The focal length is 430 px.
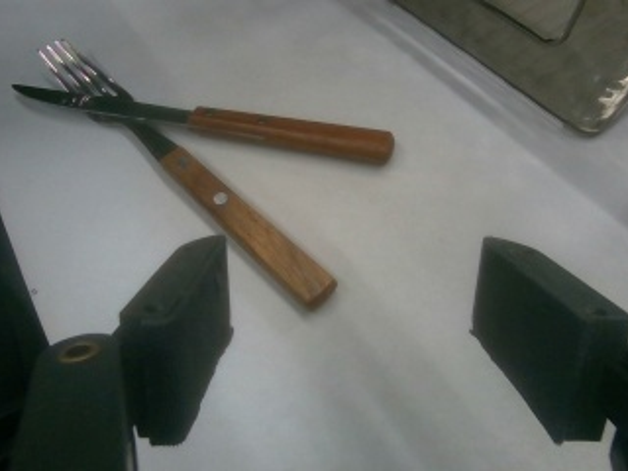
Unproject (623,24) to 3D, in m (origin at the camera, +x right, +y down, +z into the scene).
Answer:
(0.113, -0.078, 0.156)

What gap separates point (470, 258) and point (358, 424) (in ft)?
0.260

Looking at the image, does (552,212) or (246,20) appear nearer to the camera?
(552,212)

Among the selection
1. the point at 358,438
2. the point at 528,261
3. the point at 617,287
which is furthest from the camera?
the point at 617,287

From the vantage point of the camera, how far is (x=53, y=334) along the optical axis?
0.168 meters

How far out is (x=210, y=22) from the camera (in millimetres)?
254

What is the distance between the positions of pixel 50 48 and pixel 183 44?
7.8 cm

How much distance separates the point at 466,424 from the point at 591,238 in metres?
0.095

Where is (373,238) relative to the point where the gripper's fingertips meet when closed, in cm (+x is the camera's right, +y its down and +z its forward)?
(1.7, -0.5, 6.8)

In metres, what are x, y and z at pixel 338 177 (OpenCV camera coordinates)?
(0.011, -0.027, 0.196)

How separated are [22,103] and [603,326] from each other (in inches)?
10.80

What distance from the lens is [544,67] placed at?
193 millimetres

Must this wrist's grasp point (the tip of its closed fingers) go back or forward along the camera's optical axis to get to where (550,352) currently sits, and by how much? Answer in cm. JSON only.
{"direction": "back", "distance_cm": 3.9}

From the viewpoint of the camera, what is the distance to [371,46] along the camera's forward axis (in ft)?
0.780

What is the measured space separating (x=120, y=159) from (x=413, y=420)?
174 mm

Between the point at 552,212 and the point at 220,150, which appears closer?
the point at 552,212

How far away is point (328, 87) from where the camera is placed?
22.4 cm

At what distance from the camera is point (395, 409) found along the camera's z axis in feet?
0.489

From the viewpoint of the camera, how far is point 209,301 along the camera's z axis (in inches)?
3.36

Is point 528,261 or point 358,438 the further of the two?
point 358,438

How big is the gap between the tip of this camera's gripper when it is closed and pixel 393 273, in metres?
0.066

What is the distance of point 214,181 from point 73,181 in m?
0.074

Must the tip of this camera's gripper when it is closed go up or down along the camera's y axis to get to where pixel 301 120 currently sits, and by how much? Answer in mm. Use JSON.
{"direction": "up", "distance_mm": 60}

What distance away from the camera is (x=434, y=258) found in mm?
175

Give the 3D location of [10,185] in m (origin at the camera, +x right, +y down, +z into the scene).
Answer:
(-0.146, -0.024, 0.203)

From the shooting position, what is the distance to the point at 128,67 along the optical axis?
23.8 cm

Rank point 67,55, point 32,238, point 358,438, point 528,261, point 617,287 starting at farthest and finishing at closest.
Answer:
point 67,55, point 32,238, point 617,287, point 358,438, point 528,261
